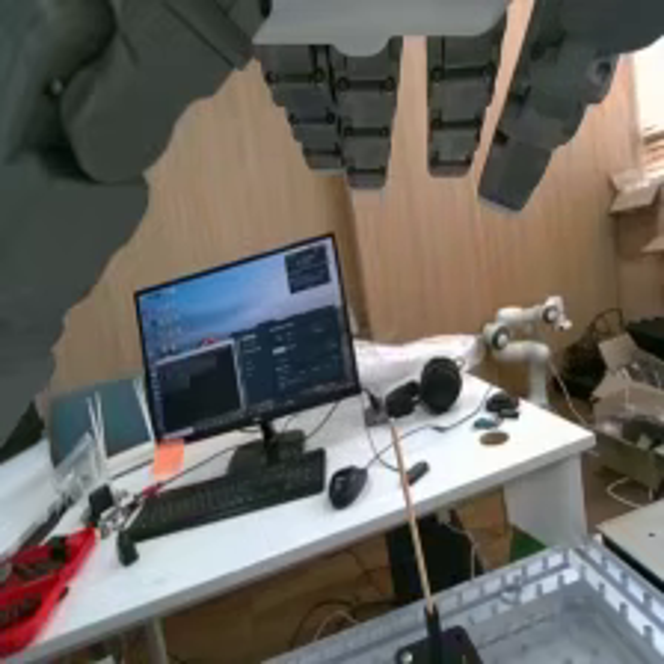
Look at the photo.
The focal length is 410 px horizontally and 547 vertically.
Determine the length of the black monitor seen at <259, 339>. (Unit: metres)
0.536
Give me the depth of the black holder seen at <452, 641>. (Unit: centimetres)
37.0
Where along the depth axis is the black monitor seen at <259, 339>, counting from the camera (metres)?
1.049
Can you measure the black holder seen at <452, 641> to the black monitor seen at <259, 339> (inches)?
30.3
